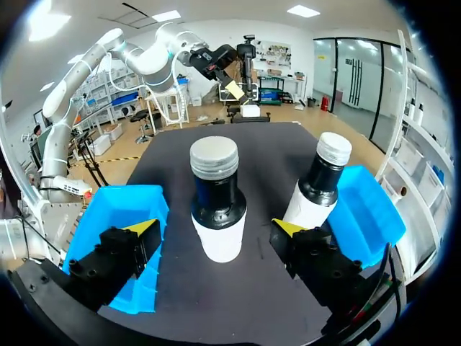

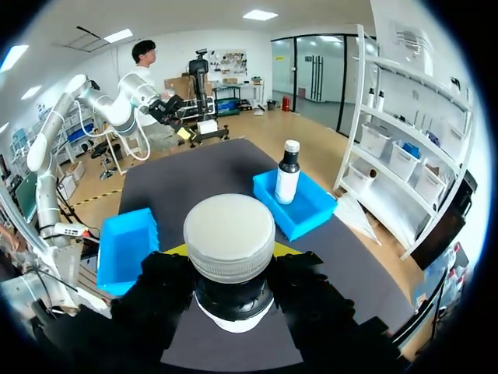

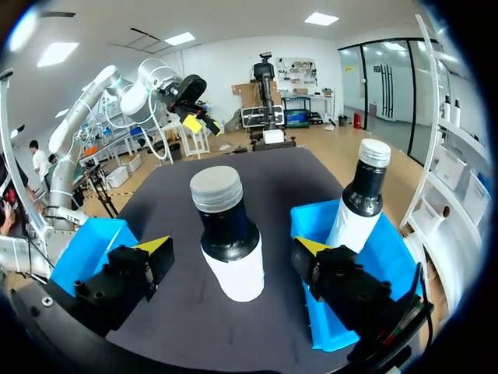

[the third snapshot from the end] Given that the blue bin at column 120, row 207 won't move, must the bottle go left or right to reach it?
left
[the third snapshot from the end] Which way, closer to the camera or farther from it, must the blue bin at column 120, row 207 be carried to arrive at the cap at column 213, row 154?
closer
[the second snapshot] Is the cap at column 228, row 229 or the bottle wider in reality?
the bottle
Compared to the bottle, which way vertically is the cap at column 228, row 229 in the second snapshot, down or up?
down
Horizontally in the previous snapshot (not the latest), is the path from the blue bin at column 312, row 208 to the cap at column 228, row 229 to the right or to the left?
left
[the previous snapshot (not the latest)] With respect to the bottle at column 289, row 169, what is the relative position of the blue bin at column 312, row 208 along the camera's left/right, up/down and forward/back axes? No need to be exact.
10 centimetres right / 12 centimetres down / 6 centimetres forward
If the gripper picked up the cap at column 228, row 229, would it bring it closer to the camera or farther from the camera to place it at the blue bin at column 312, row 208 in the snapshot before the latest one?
farther
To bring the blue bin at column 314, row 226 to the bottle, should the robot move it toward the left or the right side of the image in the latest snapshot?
left
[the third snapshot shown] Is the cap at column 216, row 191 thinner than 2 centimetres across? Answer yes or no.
no
